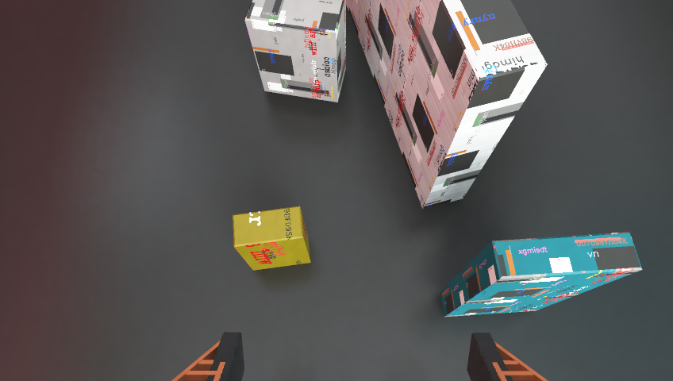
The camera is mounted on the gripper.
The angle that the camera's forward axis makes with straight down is 23°.
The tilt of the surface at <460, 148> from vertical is 0°.
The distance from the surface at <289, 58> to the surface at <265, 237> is 0.125 m.
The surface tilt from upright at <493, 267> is 1°.
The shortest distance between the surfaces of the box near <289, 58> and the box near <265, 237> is 0.102 m.
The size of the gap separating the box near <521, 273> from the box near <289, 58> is 0.149 m.
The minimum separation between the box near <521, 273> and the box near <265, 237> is 0.081 m.
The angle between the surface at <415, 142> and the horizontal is 90°.
